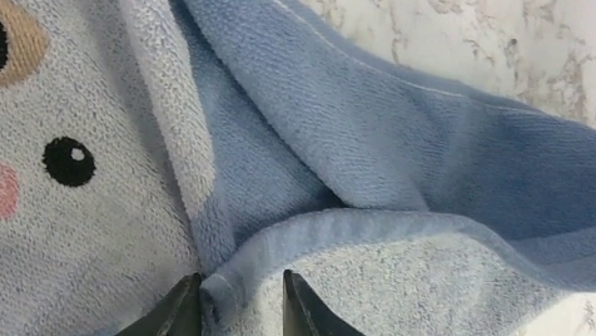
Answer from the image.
lateral correction for the cloth at (92, 112) (meters; use signs: + is right) ... -0.040
forward TCP travel left to the cloth at (92, 112) (meters) ... 0.026
